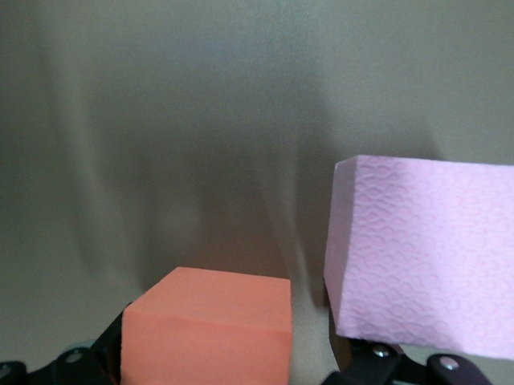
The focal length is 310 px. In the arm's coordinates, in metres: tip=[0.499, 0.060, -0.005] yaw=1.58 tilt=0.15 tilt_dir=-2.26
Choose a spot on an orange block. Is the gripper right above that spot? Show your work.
Orange block: pixel (206, 326)
Where the gripper would land: (238, 306)
Offset right in the image: about 0.000 m
Offset up in the image: about 0.017 m, ignoring height (the point only appears below the landing spot because of the viewpoint)
Image right, in the arm's axes = (cos(yaw), sin(yaw)) = (cos(1.58), sin(1.58)) = (-0.009, 1.000)
Image up, in the arm's axes = (-sin(yaw), cos(yaw)) = (-1.000, -0.009)
Move = offset right * image right + offset up * image up = 0.000 * (-0.009, 1.000) + 0.017 * (-1.000, -0.009) = (-0.017, 0.000) m
Goal = tip + move = (0.499, 0.060) + (-0.017, 0.000) = (0.482, 0.060) m
Distance to move = sqrt((-0.017)^2 + 0.000^2) = 0.017 m
Lined up (within 0.02 m)? 0.017 < 0.02, so yes
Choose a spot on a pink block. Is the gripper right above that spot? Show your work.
Pink block: pixel (420, 257)
Where the gripper would land: (238, 306)
Offset right in the image: about 0.067 m
Offset up in the image: about 0.040 m
Image right, in the arm's axes = (cos(yaw), sin(yaw)) = (cos(1.58), sin(1.58)) = (-0.009, 1.000)
Image up, in the arm's axes = (-sin(yaw), cos(yaw)) = (-1.000, -0.009)
Move = offset right * image right + offset up * image up = 0.067 * (-0.009, 1.000) + 0.040 * (-1.000, -0.009) = (-0.041, 0.067) m
Goal = tip + move = (0.499, 0.060) + (-0.041, 0.067) = (0.458, 0.127) m
Distance to move = sqrt((-0.041)^2 + 0.067^2) = 0.079 m
Lined up (within 0.02 m)? 0.079 >= 0.02, so no
